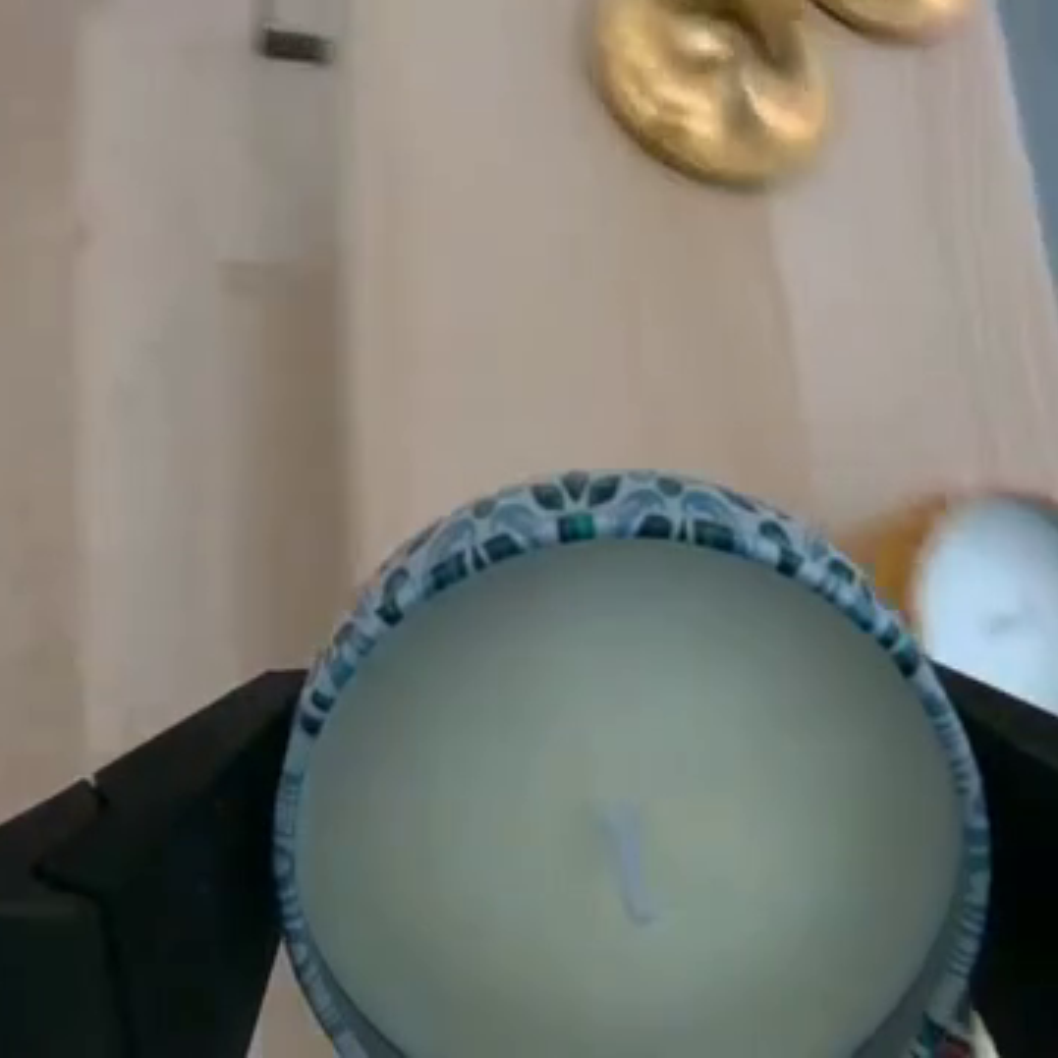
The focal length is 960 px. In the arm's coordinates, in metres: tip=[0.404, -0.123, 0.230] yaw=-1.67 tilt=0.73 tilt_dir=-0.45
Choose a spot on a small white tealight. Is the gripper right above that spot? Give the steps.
Small white tealight: pixel (1021, 599)
Going straight down, the gripper lands at: (594, 694)
Offset right in the image ≈ 0.116 m
Offset up in the image ≈ 0.032 m
Image right, in the arm's axes = (cos(yaw), sin(yaw)) = (cos(-1.67), sin(-1.67)) = (-0.099, -0.995)
Image up, in the arm's axes = (-sin(yaw), cos(yaw)) = (0.995, -0.099)
Move = offset right × image right + offset up × image up = 0.116 × (-0.099, -0.995) + 0.032 × (0.995, -0.099) = (0.020, -0.119) m
Target = tip + move = (0.404, -0.123) + (0.020, -0.119) = (0.424, -0.242) m
Length of the move = √(0.020² + (-0.119)²) = 0.121 m
Lined up (within 0.02 m)? 0.121 ≥ 0.02, so no
